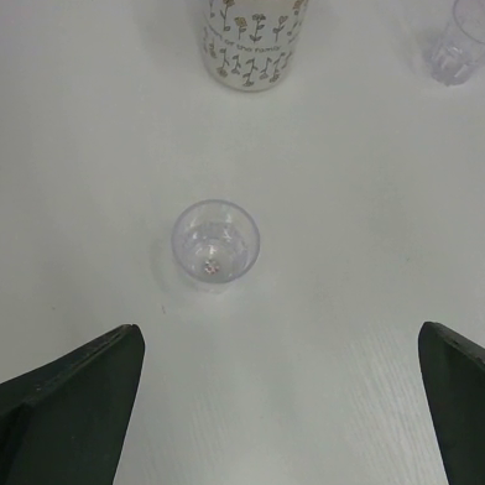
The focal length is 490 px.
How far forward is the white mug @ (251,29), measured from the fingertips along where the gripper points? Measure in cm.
approximately 31.5 cm
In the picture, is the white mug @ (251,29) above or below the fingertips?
above
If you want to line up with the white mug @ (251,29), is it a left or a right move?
left
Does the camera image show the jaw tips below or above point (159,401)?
above
